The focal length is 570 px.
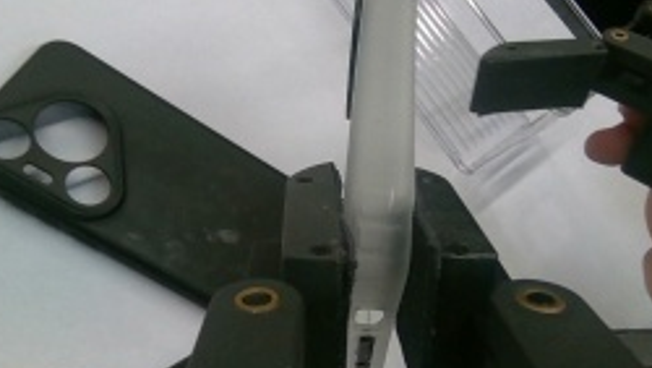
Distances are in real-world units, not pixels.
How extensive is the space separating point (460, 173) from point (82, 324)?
23.3 centimetres

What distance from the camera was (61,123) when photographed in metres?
0.235

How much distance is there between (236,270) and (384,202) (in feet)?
0.549

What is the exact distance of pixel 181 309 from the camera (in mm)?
231

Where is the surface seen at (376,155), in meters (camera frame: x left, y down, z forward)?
(-0.008, -0.004, 0.087)

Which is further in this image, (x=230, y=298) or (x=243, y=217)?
(x=243, y=217)

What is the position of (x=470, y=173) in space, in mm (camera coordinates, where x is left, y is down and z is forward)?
(-90, -6, 357)

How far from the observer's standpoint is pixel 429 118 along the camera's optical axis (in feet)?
1.181

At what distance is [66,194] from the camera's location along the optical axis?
21.8 cm

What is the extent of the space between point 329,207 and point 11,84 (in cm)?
19.1

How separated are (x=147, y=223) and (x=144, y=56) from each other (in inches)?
3.69

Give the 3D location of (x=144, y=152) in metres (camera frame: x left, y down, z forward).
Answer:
(0.079, -0.013, 0.243)

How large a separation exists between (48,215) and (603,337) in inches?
8.07

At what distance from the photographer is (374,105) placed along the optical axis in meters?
0.092

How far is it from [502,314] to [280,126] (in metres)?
0.239

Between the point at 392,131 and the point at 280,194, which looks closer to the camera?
the point at 392,131

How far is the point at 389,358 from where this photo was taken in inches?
10.65

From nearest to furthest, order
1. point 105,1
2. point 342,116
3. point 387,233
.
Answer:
point 387,233 → point 105,1 → point 342,116

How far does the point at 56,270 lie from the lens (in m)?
0.213

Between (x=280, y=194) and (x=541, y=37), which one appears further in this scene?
(x=541, y=37)

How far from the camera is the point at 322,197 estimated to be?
98 mm

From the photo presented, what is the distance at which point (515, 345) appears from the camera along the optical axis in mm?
66

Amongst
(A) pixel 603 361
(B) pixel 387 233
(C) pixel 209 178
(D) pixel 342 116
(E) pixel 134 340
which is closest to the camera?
(A) pixel 603 361
